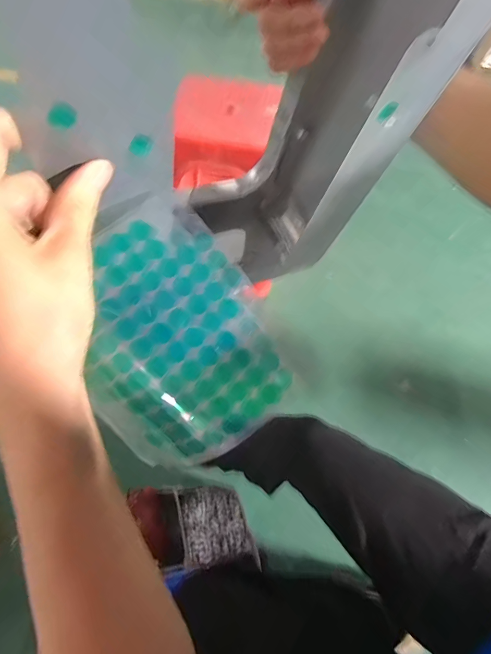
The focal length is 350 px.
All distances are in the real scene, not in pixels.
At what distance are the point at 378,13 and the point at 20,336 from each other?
1.092 feet

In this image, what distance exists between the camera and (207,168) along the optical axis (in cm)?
76.8

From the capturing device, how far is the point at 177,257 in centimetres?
19.1

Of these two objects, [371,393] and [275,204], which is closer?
[275,204]

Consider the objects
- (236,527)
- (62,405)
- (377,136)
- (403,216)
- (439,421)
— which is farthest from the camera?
(403,216)

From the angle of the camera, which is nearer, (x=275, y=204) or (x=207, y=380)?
(x=207, y=380)

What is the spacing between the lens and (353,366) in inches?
39.37

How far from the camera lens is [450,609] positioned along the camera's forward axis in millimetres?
393

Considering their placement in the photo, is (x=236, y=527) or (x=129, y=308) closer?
(x=129, y=308)

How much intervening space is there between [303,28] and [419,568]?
1.766 ft

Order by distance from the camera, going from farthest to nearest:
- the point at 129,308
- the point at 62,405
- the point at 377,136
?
the point at 377,136 → the point at 129,308 → the point at 62,405

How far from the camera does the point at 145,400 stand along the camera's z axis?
190 millimetres

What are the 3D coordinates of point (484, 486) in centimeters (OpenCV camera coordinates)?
(56.0, 37.3, 89.9)

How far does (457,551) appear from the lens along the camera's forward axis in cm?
41.7

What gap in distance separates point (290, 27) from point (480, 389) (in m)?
1.06

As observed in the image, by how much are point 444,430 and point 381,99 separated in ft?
3.07

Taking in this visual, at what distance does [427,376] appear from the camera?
40.24 inches

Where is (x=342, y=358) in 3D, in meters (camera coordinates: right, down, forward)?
(0.263, 0.082, 0.999)

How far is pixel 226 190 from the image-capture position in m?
0.42

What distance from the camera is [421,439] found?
3.079ft

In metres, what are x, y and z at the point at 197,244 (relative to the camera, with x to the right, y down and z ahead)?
(-0.029, -0.048, 0.195)

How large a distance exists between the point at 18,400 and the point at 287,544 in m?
0.79

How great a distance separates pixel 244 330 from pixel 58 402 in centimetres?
10.1
